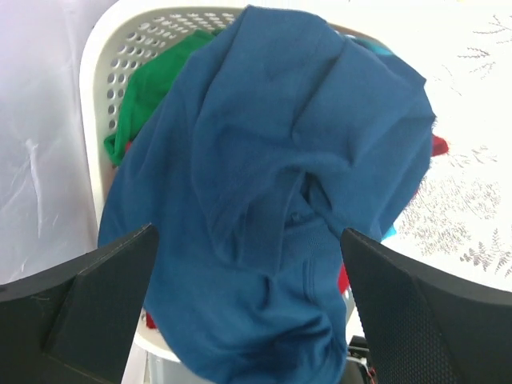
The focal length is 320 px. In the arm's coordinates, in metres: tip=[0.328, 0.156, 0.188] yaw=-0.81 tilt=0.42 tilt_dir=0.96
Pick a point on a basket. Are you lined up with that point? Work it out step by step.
Basket: pixel (134, 31)
Where the gripper would land: (251, 208)
Offset right in the picture ≈ -0.088 m
Offset up in the picture ≈ 0.086 m
Picture right, in the arm's axes = (cos(yaw), sin(yaw)) = (cos(-0.81), sin(-0.81)) = (0.689, -0.724)
Picture up, in the arm's axes = (-sin(yaw), cos(yaw)) = (0.724, 0.689)
Move = offset right × picture right + offset up × picture up = -0.088 × (0.689, -0.724) + 0.086 × (0.724, 0.689) = (0.002, 0.123) m
Goal = tip + move = (0.328, 0.156) + (0.002, 0.123) = (0.330, 0.279) m
Distance to move = √(0.002² + 0.123²) = 0.123 m
Lined up (within 0.02 m)? 0.123 ≥ 0.02, so no
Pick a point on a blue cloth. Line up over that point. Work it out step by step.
Blue cloth: pixel (289, 136)
Where the gripper would land: (251, 208)
Offset right in the picture ≈ 0.019 m
Offset up in the picture ≈ 0.039 m
Picture right, in the arm's axes = (cos(yaw), sin(yaw)) = (cos(-0.81), sin(-0.81)) = (0.689, -0.724)
Picture up, in the arm's axes = (-sin(yaw), cos(yaw)) = (0.724, 0.689)
Move = offset right × picture right + offset up × picture up = 0.019 × (0.689, -0.724) + 0.039 × (0.724, 0.689) = (0.041, 0.013) m
Goal = tip + move = (0.328, 0.156) + (0.041, 0.013) = (0.369, 0.169) m
Distance to move = √(0.041² + 0.013²) = 0.043 m
Lined up before moving (within 0.02 m)? 0.043 ≥ 0.02, so no
